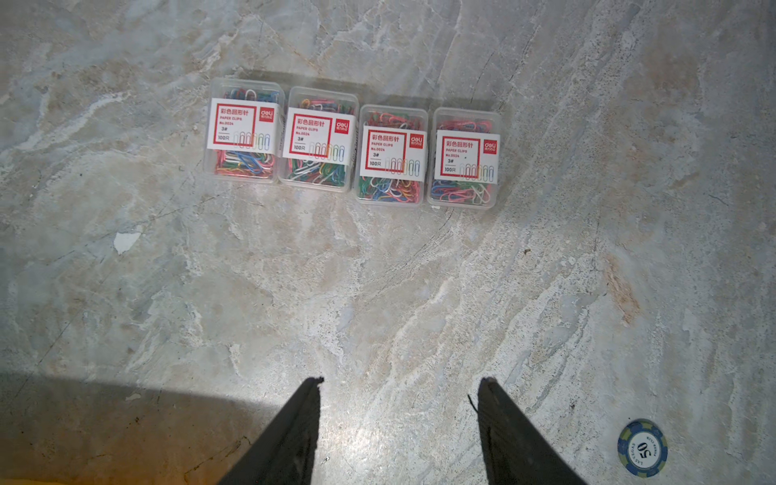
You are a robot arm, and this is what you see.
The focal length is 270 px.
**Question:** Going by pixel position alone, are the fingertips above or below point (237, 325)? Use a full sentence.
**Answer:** In the photo, the fingertips are below point (237, 325).

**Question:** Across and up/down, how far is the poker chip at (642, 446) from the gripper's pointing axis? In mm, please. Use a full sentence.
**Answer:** Aligning the claw with the poker chip at (642, 446) in the end effector's frame takes 201 mm to the right and 152 mm down.

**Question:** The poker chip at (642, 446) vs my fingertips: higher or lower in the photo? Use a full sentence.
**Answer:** In the photo, the poker chip at (642, 446) appears lower than the fingertips.

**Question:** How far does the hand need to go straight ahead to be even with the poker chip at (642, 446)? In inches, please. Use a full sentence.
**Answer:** Ignoring sideways offset, the poker chip at (642, 446) is ahead of the fingertips along the approach axis by 2.6 in.

